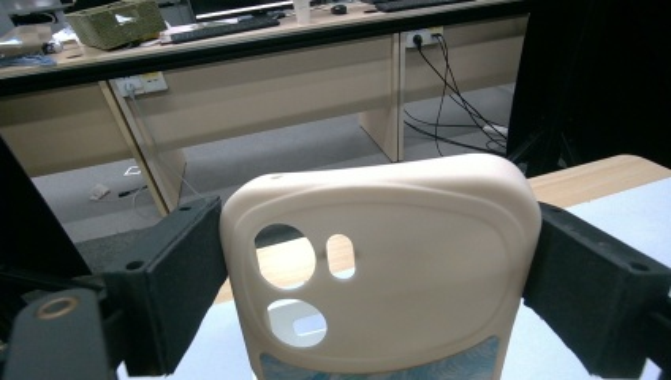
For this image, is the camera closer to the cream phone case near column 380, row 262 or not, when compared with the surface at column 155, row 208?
Yes
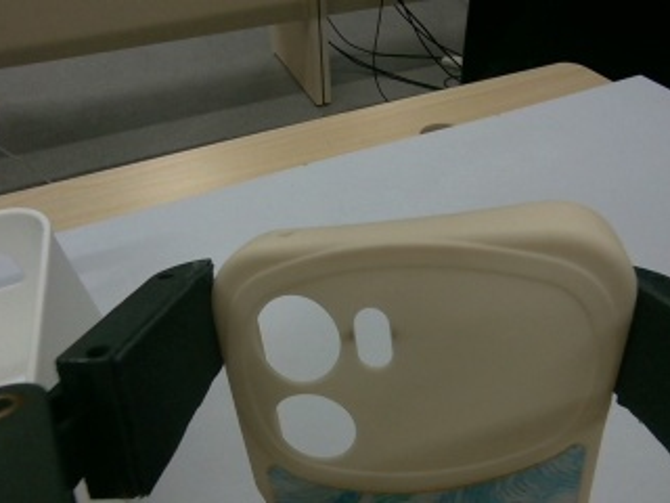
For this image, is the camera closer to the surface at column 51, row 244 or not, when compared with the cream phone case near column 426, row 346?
No
